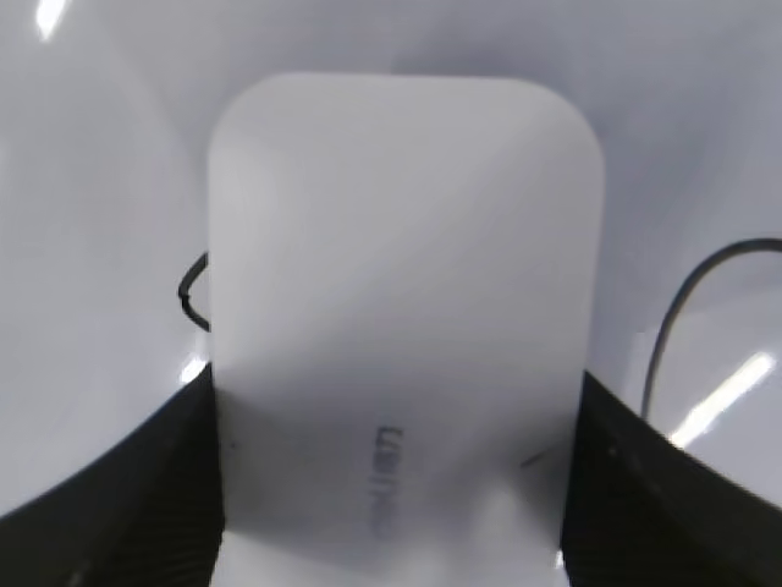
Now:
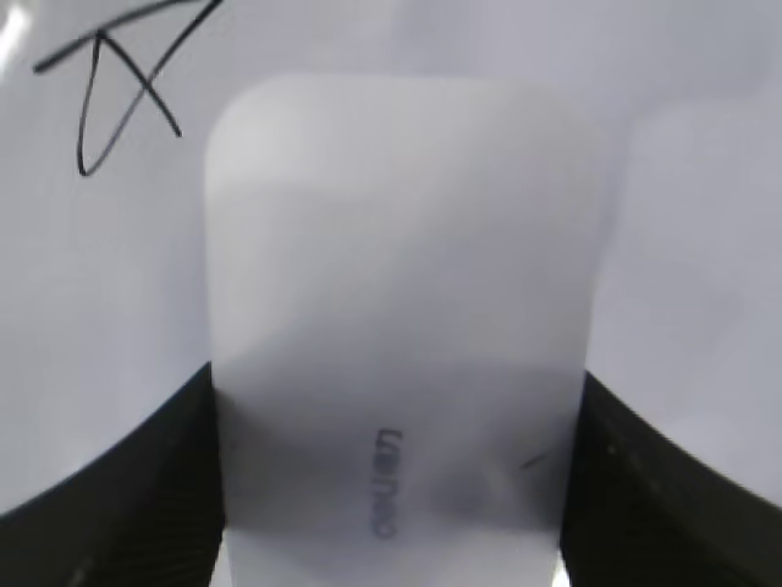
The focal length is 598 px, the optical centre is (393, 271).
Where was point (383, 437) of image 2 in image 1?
moved
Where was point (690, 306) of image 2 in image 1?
out of view
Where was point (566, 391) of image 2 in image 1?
moved
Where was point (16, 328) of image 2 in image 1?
[19, 114]
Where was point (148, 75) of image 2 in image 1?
out of view
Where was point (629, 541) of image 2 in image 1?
on the gripper
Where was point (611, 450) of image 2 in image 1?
on the gripper
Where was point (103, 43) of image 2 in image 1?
out of view
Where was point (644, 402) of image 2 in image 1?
out of view
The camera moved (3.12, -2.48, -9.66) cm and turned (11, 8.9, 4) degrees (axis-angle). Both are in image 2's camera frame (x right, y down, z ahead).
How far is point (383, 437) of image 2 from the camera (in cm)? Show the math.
Same point in image 1: it moved, so can't triangulate
Depth by eye ≈ 9.8 cm
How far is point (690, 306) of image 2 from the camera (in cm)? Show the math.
Same point in image 1: out of view, so can't triangulate
Depth by eye ≈ 24.0 cm
